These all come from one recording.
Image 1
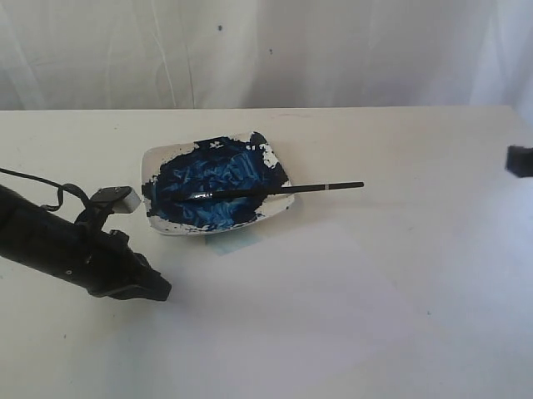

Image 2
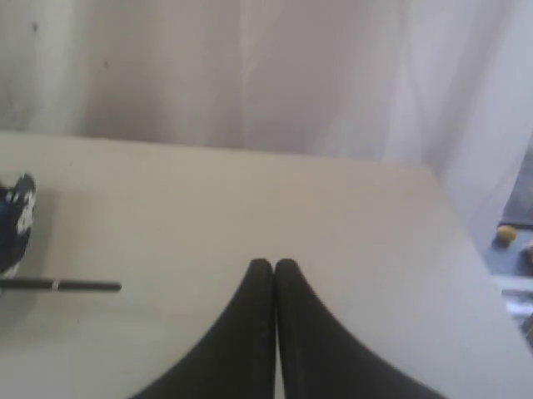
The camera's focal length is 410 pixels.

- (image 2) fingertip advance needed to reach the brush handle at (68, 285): 9 inches
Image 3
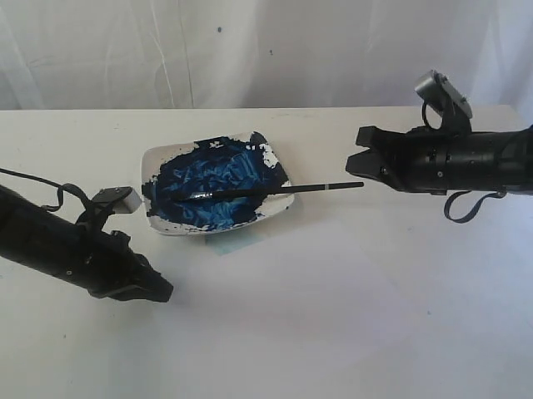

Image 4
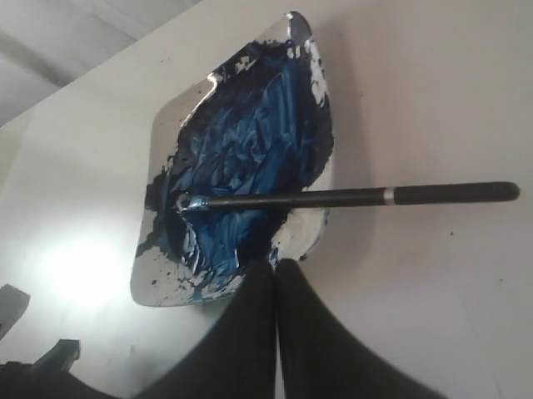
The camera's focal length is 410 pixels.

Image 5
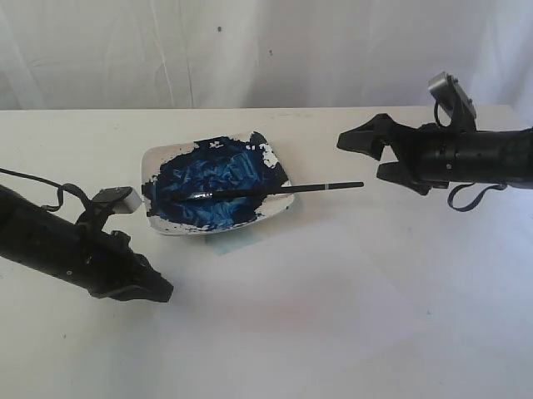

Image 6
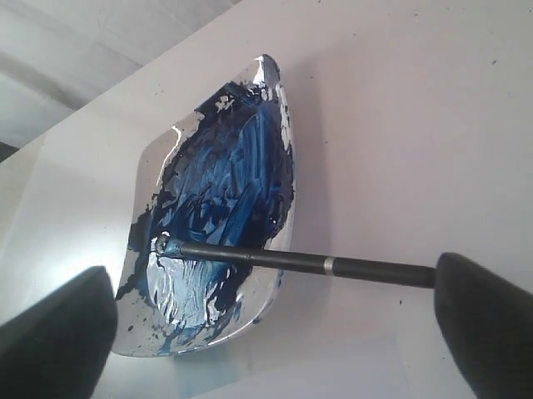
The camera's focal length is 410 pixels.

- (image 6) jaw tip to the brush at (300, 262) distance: 4 inches
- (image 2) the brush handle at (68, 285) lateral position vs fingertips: left by 7 inches
